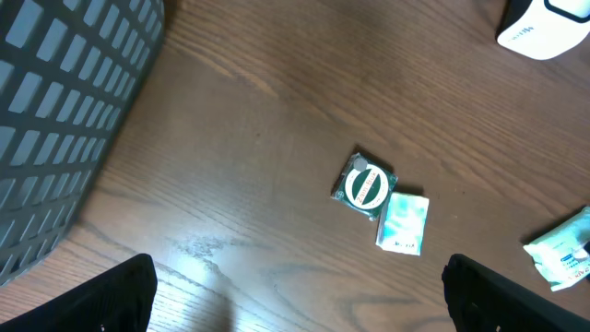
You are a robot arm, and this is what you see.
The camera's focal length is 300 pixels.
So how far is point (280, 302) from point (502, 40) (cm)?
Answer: 47.3
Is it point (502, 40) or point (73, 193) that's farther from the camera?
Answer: point (502, 40)
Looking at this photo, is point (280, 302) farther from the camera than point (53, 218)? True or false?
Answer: true
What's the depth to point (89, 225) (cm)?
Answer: 36.2
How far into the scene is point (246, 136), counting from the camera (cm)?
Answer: 38.4
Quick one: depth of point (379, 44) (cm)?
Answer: 40.7
